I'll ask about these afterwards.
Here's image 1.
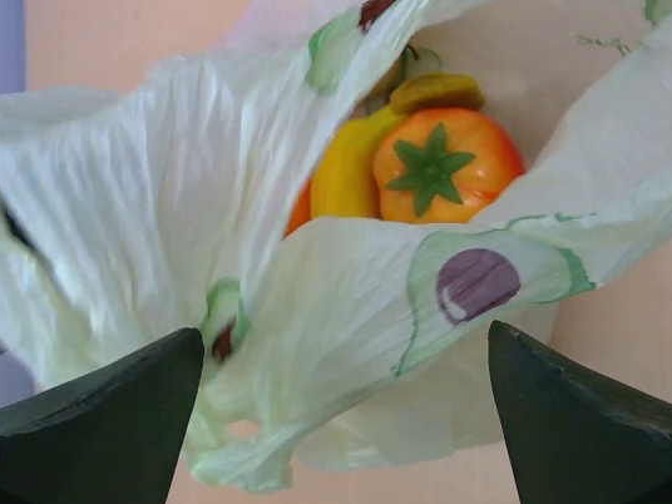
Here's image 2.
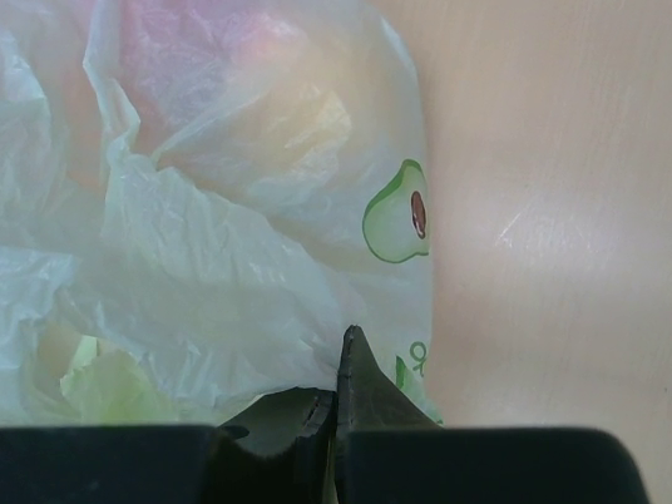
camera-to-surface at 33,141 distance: 27 centimetres
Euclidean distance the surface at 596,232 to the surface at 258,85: 20 centimetres
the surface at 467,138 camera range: 27 centimetres
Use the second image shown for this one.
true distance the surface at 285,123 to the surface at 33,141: 14 centimetres
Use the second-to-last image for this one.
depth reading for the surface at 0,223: 19 centimetres
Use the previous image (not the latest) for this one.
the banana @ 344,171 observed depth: 27 centimetres
